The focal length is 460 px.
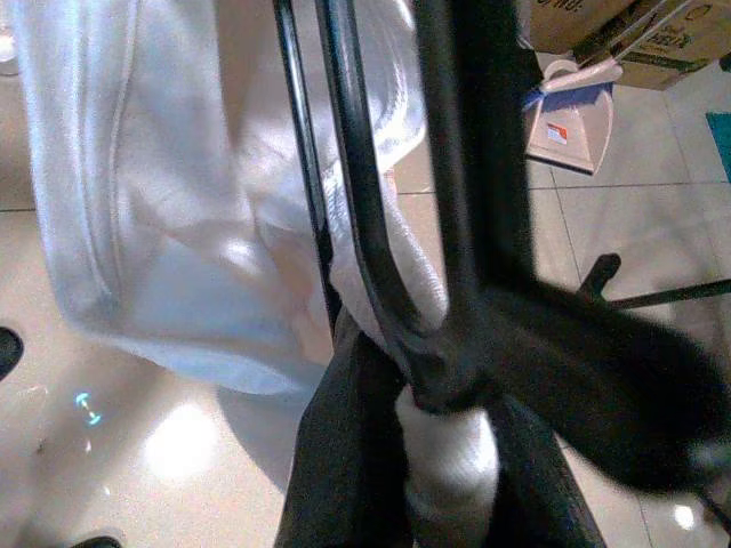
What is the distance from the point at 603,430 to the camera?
47 millimetres

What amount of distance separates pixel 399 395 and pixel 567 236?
3.564 feet

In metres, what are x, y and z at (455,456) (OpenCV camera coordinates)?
(0.011, 0.023, 0.056)

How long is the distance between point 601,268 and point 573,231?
10.4 centimetres

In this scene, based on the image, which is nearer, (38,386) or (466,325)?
(466,325)

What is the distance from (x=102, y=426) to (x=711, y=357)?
2.425ft

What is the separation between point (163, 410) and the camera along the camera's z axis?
2.181 feet

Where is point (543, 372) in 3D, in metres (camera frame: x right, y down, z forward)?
(0.020, 0.011, 0.050)

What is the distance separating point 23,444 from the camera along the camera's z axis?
0.600 meters

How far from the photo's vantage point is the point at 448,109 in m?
0.052

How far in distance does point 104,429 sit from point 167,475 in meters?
0.107

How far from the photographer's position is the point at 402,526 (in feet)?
0.182

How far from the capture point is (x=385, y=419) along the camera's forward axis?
0.061m

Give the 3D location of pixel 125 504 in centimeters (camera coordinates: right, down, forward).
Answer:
(-32.4, 31.9, 62.4)

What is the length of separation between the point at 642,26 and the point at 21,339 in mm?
1282

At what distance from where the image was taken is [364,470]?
0.182 ft

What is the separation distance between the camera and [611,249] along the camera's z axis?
3.564ft

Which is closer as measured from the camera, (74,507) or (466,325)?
(466,325)

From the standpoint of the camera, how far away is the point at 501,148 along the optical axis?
0.171 feet
